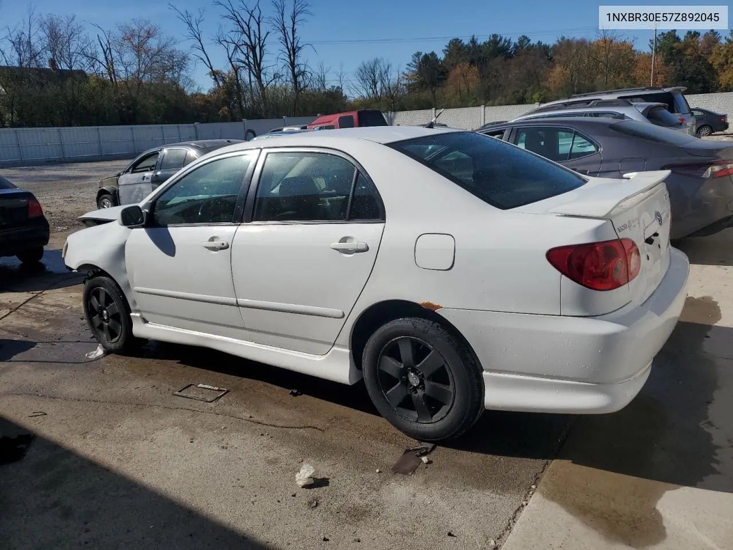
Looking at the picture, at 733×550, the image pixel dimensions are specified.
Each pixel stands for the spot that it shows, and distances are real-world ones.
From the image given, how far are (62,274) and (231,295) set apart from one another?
5573 millimetres

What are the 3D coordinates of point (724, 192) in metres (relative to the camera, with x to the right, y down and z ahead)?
(3.48, -0.80, 5.75)

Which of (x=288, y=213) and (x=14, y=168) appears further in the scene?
(x=14, y=168)

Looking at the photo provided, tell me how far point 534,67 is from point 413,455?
5472 cm

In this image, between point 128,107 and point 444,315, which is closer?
point 444,315

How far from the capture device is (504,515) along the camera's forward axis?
2.65 metres

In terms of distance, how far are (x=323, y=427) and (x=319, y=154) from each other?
1.65 m

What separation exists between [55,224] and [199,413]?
999 cm

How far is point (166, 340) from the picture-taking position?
14.7ft

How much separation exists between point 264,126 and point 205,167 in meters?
40.8

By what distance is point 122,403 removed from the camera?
4078 millimetres

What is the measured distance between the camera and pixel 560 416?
11.4 feet

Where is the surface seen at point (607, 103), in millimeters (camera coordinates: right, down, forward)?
(4384, -3122, 10789)

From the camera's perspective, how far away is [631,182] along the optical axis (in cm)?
350

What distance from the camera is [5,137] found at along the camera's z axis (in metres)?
31.1

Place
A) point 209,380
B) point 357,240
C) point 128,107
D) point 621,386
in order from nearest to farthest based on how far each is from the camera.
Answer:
1. point 621,386
2. point 357,240
3. point 209,380
4. point 128,107

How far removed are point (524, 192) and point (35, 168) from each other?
3120 cm

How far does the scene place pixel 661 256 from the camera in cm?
317

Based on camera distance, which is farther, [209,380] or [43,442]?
[209,380]

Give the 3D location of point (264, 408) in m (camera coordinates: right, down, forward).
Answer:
(-0.66, 0.87, 3.88)

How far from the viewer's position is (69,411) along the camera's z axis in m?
4.01

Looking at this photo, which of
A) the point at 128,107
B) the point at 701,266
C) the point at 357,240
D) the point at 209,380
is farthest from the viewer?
the point at 128,107

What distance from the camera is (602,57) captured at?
50500 mm
